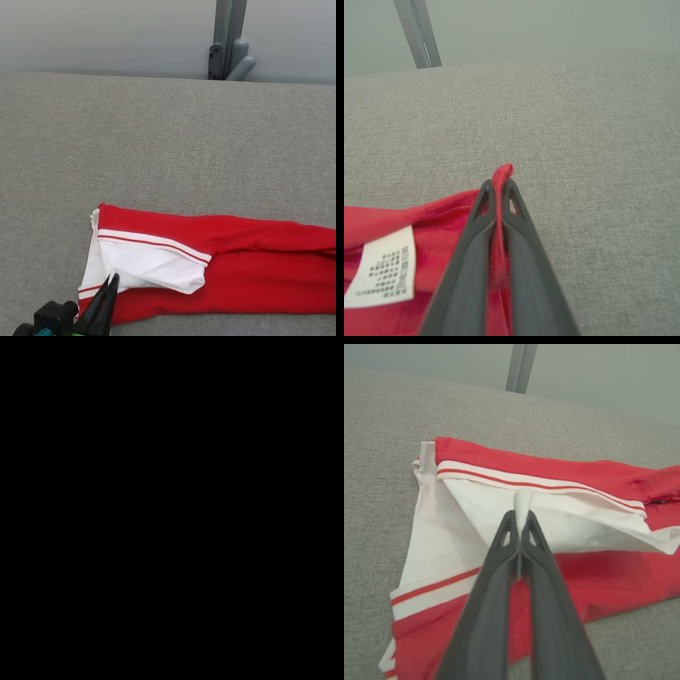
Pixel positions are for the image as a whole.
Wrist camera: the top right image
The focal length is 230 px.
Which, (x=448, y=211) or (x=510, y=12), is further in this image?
(x=510, y=12)

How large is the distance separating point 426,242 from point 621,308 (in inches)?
4.23

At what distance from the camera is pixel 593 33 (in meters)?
0.57

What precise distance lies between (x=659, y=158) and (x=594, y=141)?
0.05 meters

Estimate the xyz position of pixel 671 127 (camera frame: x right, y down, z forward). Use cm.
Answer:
(13.9, -3.6, 21.2)

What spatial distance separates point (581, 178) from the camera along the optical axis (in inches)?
6.75

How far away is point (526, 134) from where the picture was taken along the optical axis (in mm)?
205

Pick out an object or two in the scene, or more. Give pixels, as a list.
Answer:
- white care label (382, 270)

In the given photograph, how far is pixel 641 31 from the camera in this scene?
0.57 meters

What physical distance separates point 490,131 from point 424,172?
0.231 ft

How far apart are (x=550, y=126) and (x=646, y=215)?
103mm

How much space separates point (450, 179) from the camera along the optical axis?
0.566 feet

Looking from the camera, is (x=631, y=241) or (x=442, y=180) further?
(x=442, y=180)

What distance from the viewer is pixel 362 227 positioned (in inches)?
5.20

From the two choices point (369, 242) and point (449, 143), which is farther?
point (449, 143)

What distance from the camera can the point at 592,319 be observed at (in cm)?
11.7

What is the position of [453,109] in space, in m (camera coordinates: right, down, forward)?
(-0.061, -0.061, 0.235)

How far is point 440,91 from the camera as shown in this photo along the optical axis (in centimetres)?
26.6
